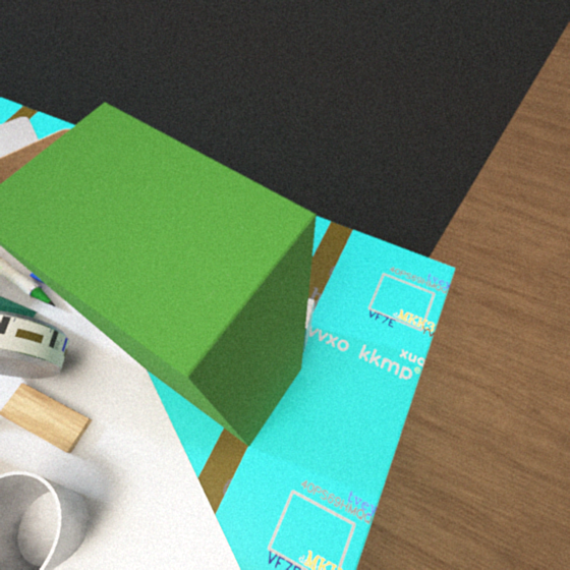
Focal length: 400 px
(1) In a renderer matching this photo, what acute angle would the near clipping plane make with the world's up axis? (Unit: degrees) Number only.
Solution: 63
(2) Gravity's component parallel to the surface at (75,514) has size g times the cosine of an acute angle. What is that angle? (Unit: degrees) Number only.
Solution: 9
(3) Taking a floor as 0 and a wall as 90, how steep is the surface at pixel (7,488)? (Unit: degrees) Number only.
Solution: 82
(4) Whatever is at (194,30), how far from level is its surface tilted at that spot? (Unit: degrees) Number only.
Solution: 90
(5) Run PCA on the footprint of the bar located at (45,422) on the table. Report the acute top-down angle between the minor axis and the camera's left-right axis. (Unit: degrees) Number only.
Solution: 64
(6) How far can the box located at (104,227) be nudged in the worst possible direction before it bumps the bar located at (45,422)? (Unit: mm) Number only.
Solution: 61
